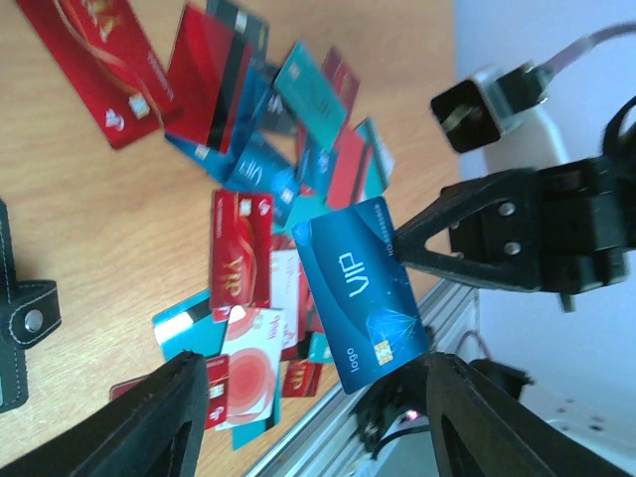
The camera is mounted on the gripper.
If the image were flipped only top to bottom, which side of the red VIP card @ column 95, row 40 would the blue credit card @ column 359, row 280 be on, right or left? right
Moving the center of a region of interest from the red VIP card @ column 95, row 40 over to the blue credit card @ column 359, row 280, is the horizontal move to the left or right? right
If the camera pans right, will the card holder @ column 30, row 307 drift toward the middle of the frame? no
